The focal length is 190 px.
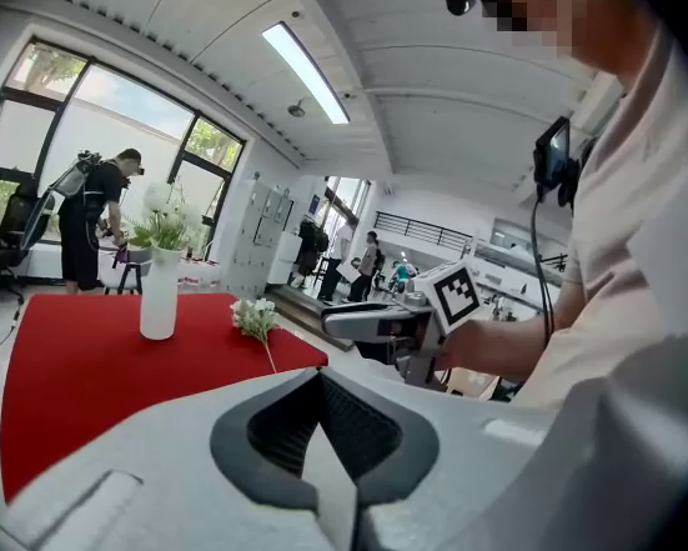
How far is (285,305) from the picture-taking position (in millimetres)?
3155

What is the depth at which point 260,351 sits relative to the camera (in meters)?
0.515

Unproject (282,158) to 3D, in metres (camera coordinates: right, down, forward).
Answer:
(-1.102, -2.221, 3.088)

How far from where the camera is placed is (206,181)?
2332 millimetres

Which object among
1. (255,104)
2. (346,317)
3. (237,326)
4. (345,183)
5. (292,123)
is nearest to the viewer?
(346,317)

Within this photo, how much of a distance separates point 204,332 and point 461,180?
345.5 centimetres

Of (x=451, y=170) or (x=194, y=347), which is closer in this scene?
(x=194, y=347)

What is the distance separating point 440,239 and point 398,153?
3.686m

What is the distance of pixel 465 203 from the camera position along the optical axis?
17.194ft

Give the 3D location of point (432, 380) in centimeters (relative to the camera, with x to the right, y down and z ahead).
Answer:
(12.1, 13.9, 22.7)

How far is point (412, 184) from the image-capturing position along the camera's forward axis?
9.236ft

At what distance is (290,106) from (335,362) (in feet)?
9.687

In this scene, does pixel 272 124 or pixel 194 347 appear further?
pixel 272 124

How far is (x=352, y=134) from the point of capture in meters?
2.391

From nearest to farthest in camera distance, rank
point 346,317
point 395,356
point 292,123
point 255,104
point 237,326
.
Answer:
point 346,317
point 395,356
point 237,326
point 255,104
point 292,123

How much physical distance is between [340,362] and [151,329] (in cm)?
214.2

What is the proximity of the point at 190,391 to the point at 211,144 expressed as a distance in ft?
11.102

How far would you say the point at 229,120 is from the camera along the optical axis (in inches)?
77.48

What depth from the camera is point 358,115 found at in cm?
194.1

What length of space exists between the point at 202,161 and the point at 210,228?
1.086 m

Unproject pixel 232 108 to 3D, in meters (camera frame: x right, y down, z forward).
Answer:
(-1.473, -2.365, 1.832)

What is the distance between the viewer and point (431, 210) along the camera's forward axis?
5378 mm

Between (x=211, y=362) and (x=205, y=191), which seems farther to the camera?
(x=205, y=191)
